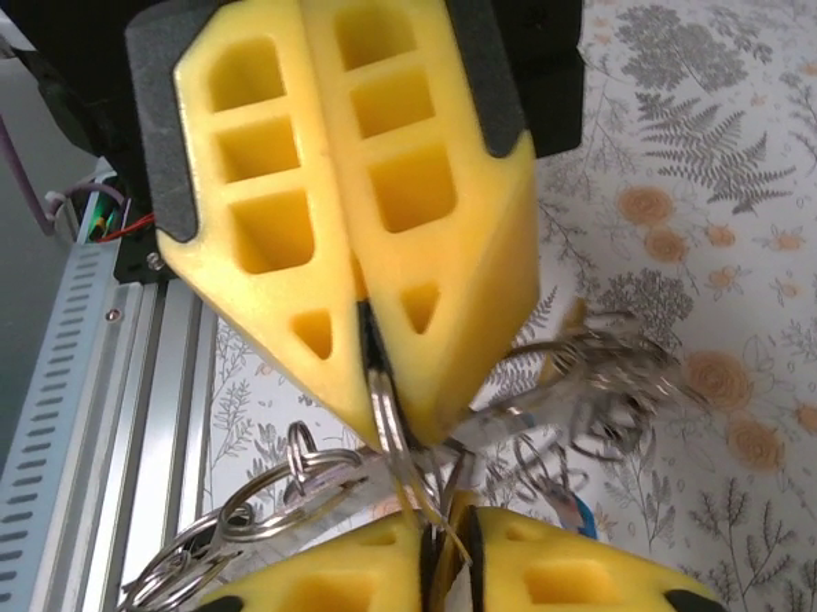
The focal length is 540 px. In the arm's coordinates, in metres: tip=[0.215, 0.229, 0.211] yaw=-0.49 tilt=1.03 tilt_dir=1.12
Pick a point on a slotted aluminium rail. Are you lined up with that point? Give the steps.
Slotted aluminium rail: pixel (96, 399)
Where the gripper would land if lowered vertically: (450, 534)
Error right in the image ≈ -0.248 m
Error up in the image ≈ 0.140 m
Image right, in the arm's axes = (cos(yaw), sin(yaw)) = (cos(-0.49), sin(-0.49)) = (0.882, -0.471)
Image up, in the arm's axes = (-sin(yaw), cos(yaw)) = (0.471, 0.882)
Move = error right × image right + error up × image up = -0.248 × (0.882, -0.471) + 0.140 × (0.471, 0.882) = (-0.153, 0.240) m
Target = tip + move = (0.215, 0.229) + (-0.153, 0.240) = (0.062, 0.469) m
Length of the move = √((-0.153)² + 0.240²) = 0.285 m
Lined up (within 0.02 m)? 0.285 ≥ 0.02, so no
